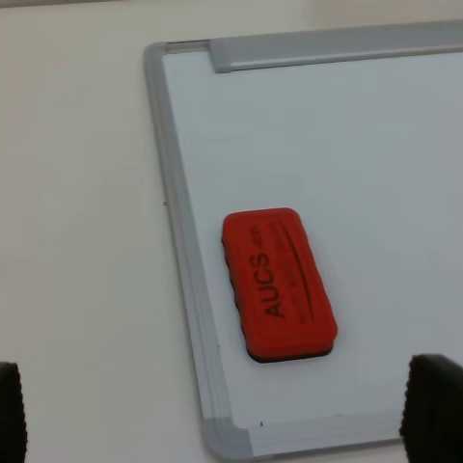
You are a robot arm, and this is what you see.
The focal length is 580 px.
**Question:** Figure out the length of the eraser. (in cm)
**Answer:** 11.2 cm.

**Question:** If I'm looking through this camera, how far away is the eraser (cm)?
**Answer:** 39.7 cm.

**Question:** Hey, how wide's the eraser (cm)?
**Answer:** 6.0 cm.

